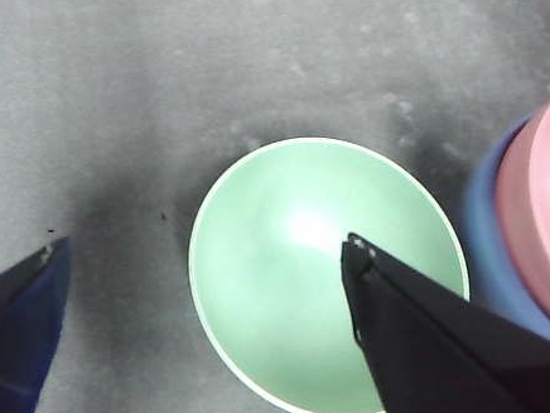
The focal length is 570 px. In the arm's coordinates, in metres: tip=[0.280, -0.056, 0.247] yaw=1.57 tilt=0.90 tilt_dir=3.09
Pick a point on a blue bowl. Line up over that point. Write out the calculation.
Blue bowl: pixel (496, 286)
Spot straight below the gripper: (179, 395)
Error right in the image ~ 0.160 m
Error up in the image ~ 0.043 m
Image right, in the arm's axes = (cos(yaw), sin(yaw)) = (cos(1.57), sin(1.57)) = (0.001, 1.000)
Image up, in the arm's axes = (-sin(yaw), cos(yaw)) = (-1.000, 0.001)
Move = error right * image right + error up * image up = 0.160 * (0.001, 1.000) + 0.043 * (-1.000, 0.001) = (-0.043, 0.160) m
New position = tip + move = (0.280, -0.056) + (-0.043, 0.160) = (0.237, 0.104) m
Length of the move = sqrt((-0.043)**2 + 0.160**2) = 0.166 m
Lined up already (within 0.02 m)? 0.166 >= 0.02, so no
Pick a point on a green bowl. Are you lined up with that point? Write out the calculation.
Green bowl: pixel (275, 220)
Spot straight below the gripper: (179, 395)
Error right in the image ~ 0.059 m
Error up in the image ~ 0.103 m
Image right, in the arm's axes = (cos(yaw), sin(yaw)) = (cos(1.57), sin(1.57)) = (0.001, 1.000)
Image up, in the arm's axes = (-sin(yaw), cos(yaw)) = (-1.000, 0.001)
Move = error right * image right + error up * image up = 0.059 * (0.001, 1.000) + 0.103 * (-1.000, 0.001) = (-0.103, 0.059) m
New position = tip + move = (0.280, -0.056) + (-0.103, 0.059) = (0.177, 0.003) m
Length of the move = sqrt((-0.103)**2 + 0.059**2) = 0.119 m
Lined up (within 0.02 m)? 0.119 >= 0.02, so no
